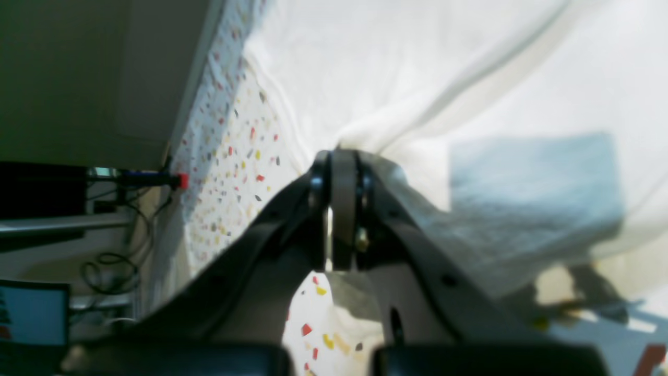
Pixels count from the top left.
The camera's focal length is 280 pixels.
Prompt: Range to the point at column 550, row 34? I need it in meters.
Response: Around 0.113 m.

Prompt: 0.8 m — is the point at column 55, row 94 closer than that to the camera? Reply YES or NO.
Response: YES.

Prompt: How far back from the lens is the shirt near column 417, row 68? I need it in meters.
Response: Around 0.160 m.

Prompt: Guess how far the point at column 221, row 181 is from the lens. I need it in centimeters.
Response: Around 38.7 cm.

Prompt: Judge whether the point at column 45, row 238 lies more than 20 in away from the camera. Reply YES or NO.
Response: YES.

